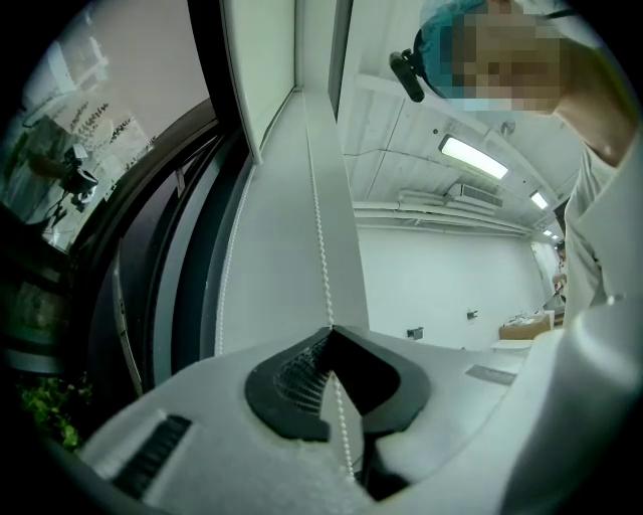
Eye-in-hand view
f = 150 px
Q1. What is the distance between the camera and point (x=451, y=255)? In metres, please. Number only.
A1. 1.928

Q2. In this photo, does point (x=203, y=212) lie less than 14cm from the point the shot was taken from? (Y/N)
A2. N

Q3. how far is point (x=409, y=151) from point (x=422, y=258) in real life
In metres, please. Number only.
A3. 1.366

